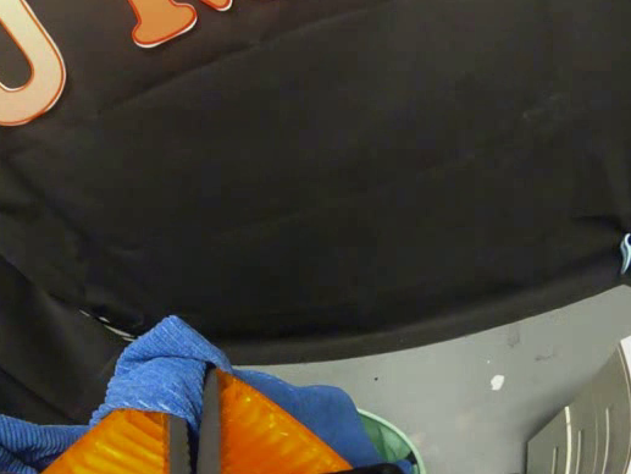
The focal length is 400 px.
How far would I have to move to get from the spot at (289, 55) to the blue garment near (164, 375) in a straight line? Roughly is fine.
around 64 cm
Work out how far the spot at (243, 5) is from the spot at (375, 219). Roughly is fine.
around 57 cm
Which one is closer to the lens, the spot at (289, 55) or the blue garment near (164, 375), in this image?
the blue garment near (164, 375)
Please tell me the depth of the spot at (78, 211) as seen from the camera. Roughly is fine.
around 79 cm
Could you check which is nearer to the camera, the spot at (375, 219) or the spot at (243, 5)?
the spot at (243, 5)
